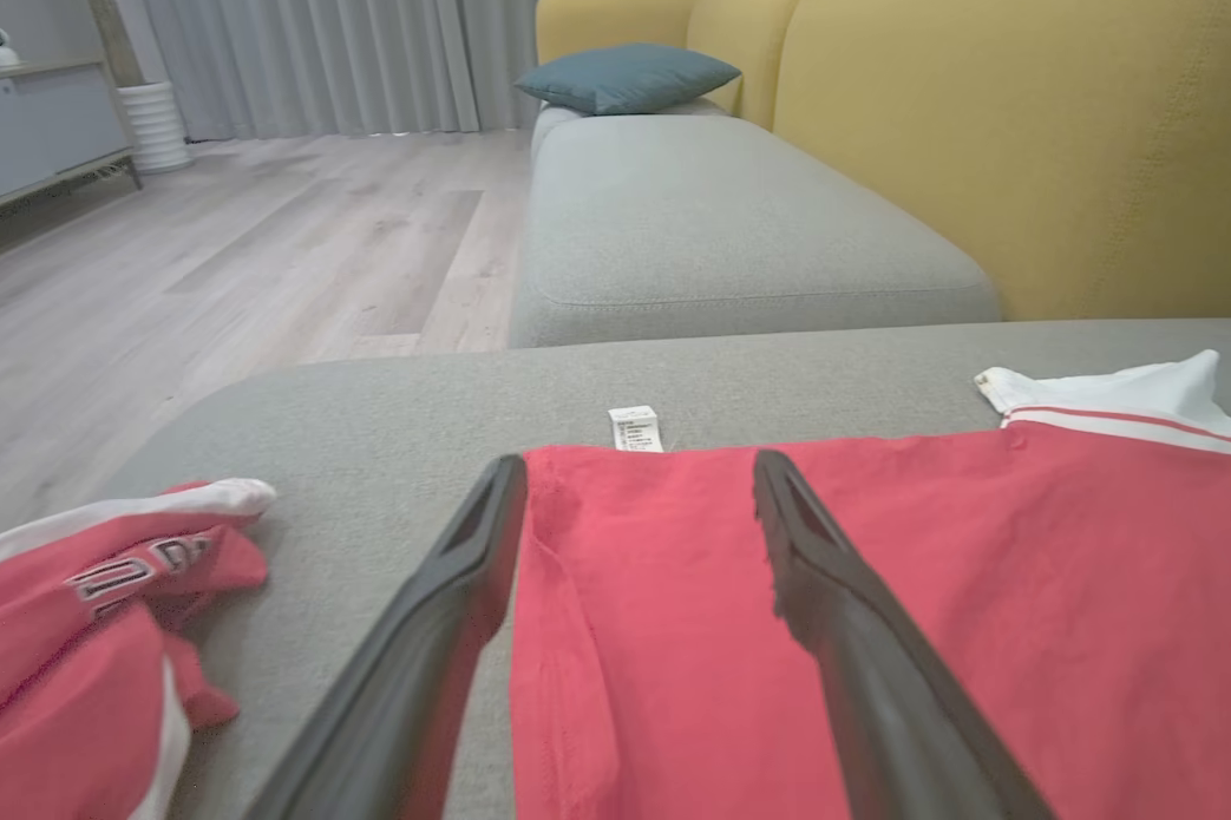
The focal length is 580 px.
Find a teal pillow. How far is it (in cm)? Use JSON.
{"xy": [620, 78], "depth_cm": 150.8}
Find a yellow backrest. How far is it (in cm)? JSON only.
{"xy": [1061, 149], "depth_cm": 60.2}
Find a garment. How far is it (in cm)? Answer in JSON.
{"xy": [1003, 583], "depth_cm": 23.9}
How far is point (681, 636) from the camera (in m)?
0.227
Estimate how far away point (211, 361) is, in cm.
116.1
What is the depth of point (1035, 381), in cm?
35.9
